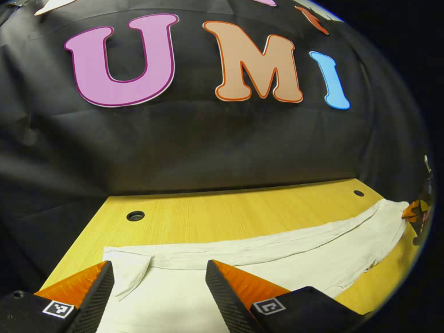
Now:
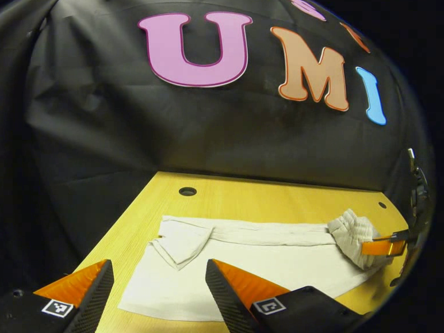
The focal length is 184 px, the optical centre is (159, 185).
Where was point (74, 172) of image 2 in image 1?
[27, 209]
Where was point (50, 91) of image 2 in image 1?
out of view
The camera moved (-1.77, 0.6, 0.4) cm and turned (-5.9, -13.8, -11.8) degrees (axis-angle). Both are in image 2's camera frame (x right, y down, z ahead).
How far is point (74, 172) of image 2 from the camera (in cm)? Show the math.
In image 1: (27, 209)
Lens distortion: too large to triangulate
Estimated depth ≈ 52.9 cm
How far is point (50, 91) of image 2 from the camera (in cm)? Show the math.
In image 1: out of view, so can't triangulate
Estimated depth ≈ 38.2 cm
